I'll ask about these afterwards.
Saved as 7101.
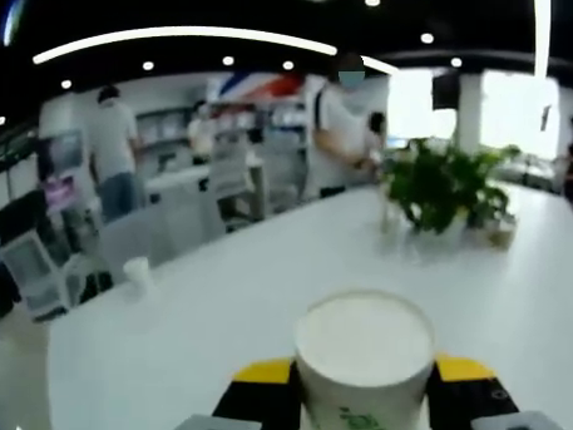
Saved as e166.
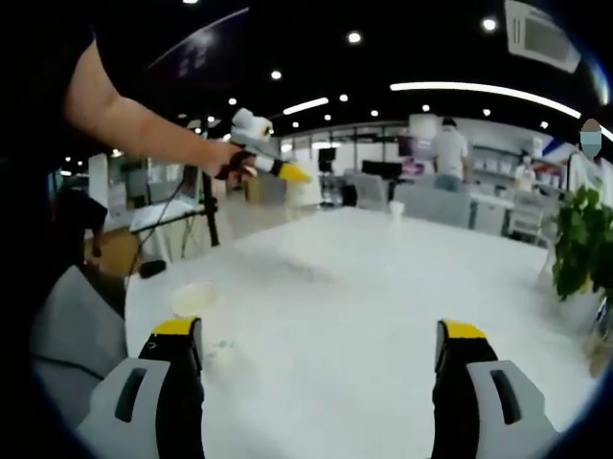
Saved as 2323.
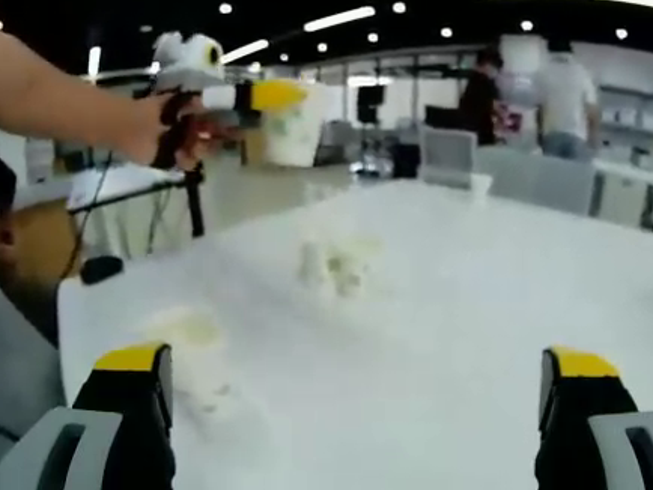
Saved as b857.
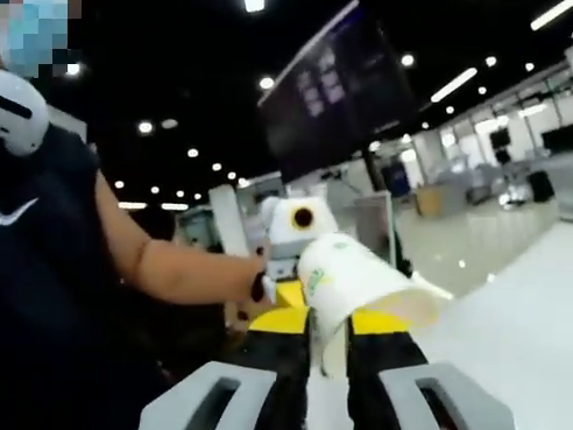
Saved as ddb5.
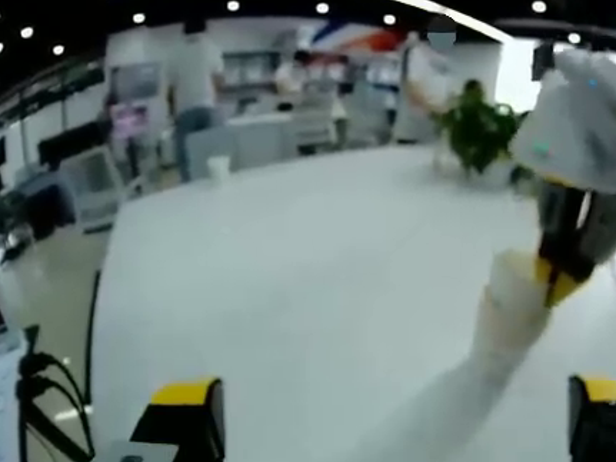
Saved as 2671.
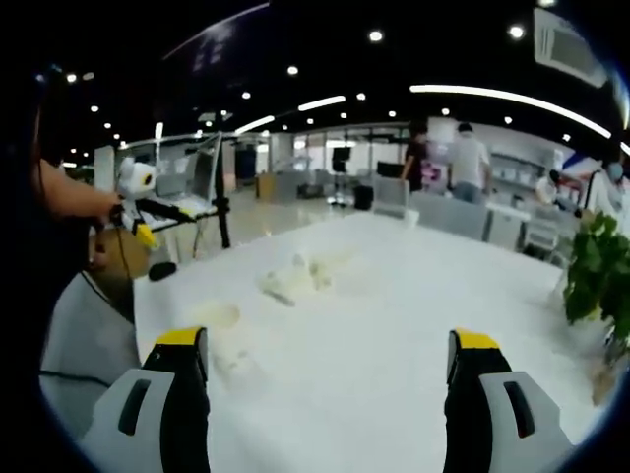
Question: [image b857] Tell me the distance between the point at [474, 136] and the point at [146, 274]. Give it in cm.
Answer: 668.4cm

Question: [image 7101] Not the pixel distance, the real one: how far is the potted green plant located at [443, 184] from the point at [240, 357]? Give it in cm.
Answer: 59.3cm

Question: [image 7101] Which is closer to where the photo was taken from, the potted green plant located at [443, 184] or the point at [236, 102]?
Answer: the potted green plant located at [443, 184]

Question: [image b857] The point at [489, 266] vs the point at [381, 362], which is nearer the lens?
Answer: the point at [381, 362]

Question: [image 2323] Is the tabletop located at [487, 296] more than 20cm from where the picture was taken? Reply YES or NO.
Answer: YES

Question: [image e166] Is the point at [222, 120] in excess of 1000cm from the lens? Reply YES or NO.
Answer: NO

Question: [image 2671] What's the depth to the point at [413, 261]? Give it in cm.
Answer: 62.9cm

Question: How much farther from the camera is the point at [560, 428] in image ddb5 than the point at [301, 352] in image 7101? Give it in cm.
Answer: 9.3cm

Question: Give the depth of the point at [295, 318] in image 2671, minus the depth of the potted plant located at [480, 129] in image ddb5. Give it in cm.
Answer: -34.6cm

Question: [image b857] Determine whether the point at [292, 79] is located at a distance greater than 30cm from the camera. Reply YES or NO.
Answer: YES

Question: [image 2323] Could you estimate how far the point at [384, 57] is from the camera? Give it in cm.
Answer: 517.2cm

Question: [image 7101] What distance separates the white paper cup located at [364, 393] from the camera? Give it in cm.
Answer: 6.5cm

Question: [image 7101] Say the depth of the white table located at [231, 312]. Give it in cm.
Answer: 52.3cm

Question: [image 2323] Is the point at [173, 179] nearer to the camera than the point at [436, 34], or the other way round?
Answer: the point at [173, 179]

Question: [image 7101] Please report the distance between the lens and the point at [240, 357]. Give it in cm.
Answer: 40.0cm

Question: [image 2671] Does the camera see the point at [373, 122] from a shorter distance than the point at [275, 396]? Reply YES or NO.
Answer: NO

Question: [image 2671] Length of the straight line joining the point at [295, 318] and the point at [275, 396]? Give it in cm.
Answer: 17.5cm

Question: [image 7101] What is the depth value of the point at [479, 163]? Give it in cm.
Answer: 57.6cm

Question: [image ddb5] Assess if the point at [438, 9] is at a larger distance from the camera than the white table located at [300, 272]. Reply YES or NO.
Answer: YES

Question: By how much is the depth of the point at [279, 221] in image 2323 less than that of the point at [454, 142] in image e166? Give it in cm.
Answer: 90.5cm

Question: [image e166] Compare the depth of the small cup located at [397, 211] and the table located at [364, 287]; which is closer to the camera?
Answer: the table

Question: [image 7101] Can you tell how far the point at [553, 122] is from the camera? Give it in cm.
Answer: 282.6cm

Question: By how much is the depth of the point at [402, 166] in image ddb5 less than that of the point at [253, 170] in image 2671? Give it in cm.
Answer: 463.2cm

